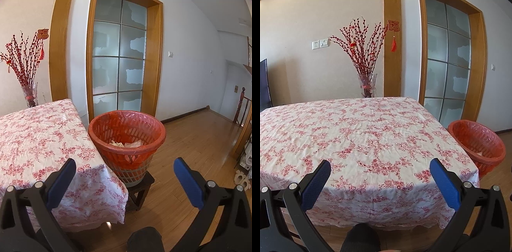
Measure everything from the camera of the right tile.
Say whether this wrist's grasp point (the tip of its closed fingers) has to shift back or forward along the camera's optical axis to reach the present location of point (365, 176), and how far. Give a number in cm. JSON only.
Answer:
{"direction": "forward", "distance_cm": 9.0}

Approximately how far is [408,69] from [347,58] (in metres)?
0.578

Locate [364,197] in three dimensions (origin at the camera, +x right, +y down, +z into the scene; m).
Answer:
(-0.041, 0.143, 0.205)

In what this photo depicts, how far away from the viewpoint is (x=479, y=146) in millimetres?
463

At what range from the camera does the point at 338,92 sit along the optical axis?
1.053m

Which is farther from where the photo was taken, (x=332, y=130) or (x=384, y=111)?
(x=384, y=111)

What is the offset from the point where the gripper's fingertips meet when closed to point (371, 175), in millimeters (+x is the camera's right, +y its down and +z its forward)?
(-22, 65, 93)

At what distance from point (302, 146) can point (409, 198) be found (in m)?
0.317

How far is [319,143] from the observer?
30.2 centimetres

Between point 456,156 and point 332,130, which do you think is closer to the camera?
point 456,156

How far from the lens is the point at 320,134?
1.108 feet

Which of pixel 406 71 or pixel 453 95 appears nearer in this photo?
pixel 406 71

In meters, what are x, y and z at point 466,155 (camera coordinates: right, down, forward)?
(0.225, 0.082, 0.271)

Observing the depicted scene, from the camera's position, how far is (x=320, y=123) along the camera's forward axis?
409 millimetres

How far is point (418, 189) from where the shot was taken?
21.1cm

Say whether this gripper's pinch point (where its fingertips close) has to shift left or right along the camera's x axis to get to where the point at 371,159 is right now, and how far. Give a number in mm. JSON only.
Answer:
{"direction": "left", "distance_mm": 28}

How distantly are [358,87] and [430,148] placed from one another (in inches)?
37.32

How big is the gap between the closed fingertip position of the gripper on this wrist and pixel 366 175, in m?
0.117

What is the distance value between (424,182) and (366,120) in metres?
0.303

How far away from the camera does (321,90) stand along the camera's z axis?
1016 millimetres

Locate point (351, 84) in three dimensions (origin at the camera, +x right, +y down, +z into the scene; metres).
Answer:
(-0.318, -0.393, 1.036)

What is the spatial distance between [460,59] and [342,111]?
1723 mm

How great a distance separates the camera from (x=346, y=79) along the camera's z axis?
39.71 inches

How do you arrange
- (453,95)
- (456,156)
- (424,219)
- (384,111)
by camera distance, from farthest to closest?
(453,95) > (384,111) > (424,219) > (456,156)

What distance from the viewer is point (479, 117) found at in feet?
4.698

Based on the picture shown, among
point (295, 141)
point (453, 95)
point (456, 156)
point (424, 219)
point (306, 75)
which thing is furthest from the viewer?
point (453, 95)

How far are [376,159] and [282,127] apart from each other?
42.7 cm
